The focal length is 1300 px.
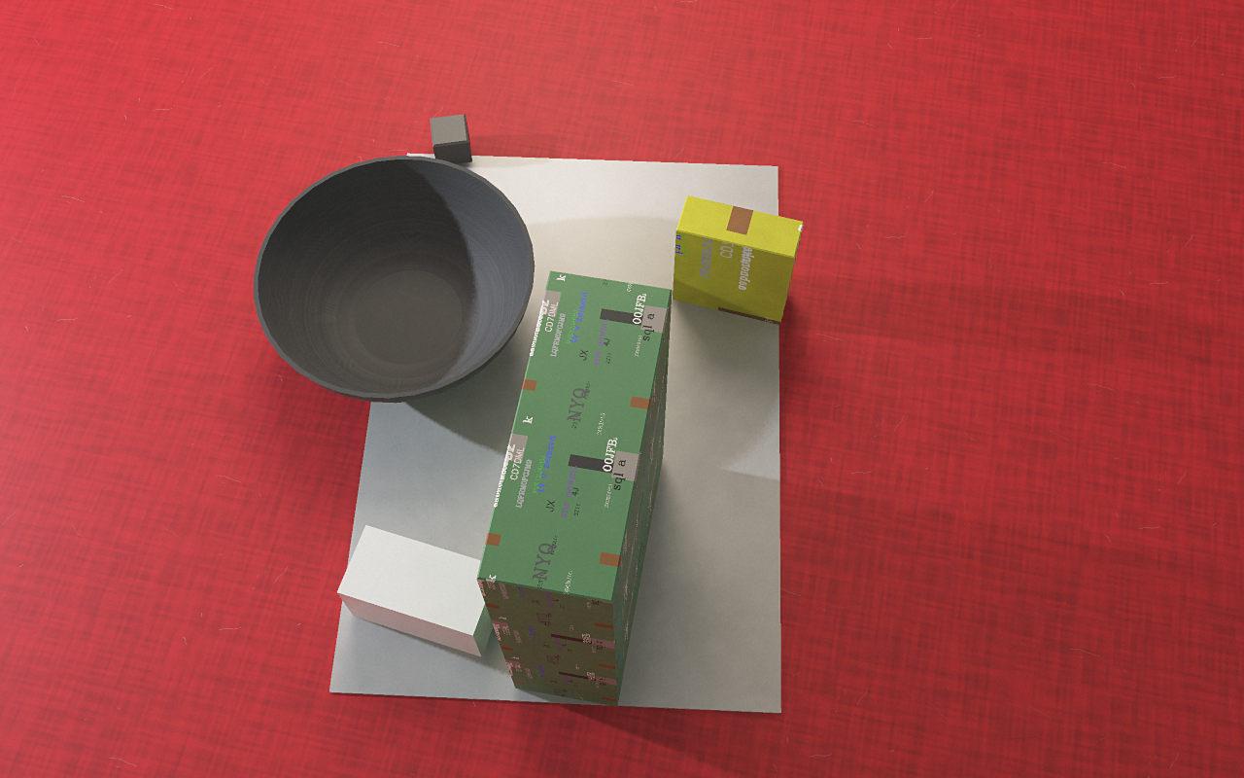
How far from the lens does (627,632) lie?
0.737m

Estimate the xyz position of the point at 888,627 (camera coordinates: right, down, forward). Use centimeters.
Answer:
(16.1, 14.4, 78.3)

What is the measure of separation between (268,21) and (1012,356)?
601mm

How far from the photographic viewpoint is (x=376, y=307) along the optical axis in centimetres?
87.5

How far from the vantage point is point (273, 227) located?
0.834 meters

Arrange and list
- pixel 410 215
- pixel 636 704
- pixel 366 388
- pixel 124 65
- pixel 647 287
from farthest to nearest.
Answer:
1. pixel 124 65
2. pixel 410 215
3. pixel 366 388
4. pixel 636 704
5. pixel 647 287

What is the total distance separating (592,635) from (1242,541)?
17.23 inches

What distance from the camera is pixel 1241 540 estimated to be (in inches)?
31.70

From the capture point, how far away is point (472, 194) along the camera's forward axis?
0.862 m

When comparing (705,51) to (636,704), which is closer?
(636,704)

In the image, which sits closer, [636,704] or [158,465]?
[636,704]

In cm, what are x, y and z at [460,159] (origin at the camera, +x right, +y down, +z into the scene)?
(-11.5, -16.3, 92.5)

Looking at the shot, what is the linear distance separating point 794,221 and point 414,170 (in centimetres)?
25.5

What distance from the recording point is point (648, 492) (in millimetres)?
725

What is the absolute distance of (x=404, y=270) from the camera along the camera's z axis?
0.887 m

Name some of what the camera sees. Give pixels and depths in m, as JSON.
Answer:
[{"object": "box", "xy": [579, 487], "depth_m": 0.592}, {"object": "block", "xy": [417, 590], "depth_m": 0.743}]

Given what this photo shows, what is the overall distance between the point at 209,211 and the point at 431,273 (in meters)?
0.170

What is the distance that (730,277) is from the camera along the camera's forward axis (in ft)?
2.736
